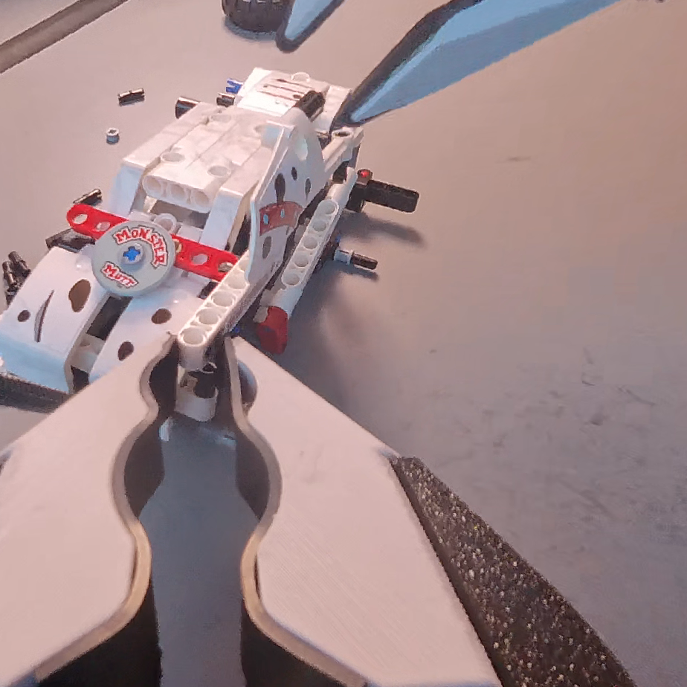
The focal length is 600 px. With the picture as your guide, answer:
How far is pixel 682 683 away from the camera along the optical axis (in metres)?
0.191

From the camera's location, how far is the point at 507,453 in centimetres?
23.7

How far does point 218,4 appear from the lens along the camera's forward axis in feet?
1.537

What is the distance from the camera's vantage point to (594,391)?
264 millimetres

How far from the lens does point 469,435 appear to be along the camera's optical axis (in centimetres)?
23.9

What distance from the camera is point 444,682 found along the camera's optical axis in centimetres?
6.5

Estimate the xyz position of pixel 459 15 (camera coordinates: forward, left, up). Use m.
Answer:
(0.143, -0.021, 0.067)

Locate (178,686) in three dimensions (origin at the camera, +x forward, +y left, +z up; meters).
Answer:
(0.160, 0.048, -0.101)

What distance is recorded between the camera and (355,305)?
27.7 cm

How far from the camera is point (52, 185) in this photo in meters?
0.305

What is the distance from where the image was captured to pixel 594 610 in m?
0.201
